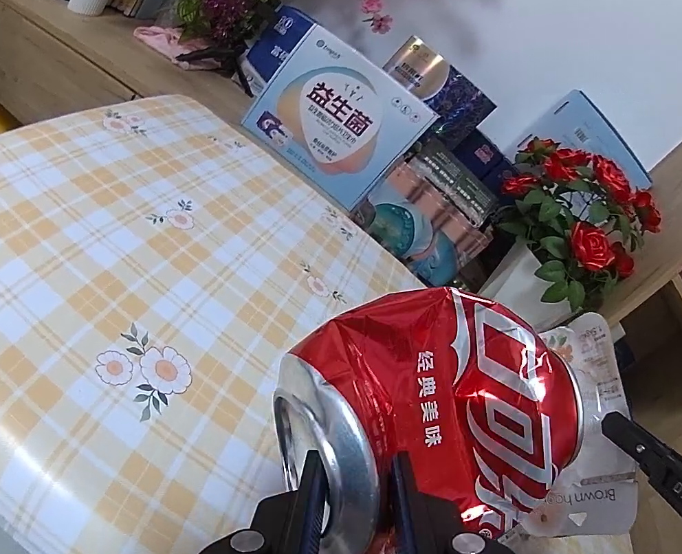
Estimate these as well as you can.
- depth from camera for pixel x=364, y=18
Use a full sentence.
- From the viewpoint of this photo, pixel x=364, y=18 is 87.3cm away.
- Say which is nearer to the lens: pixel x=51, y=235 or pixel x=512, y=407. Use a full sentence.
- Weighing pixel x=51, y=235 against pixel x=512, y=407 for camera distance, the nearer is pixel x=512, y=407.
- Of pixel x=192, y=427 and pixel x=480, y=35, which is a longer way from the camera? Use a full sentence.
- Given pixel x=192, y=427 and pixel x=480, y=35, the farther one from the lens is pixel x=480, y=35.
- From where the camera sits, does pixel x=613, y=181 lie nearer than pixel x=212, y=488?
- no
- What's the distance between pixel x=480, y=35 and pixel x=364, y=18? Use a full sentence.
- In the real scene, pixel x=480, y=35 and pixel x=364, y=18 are separated by 26.6cm, point to point.
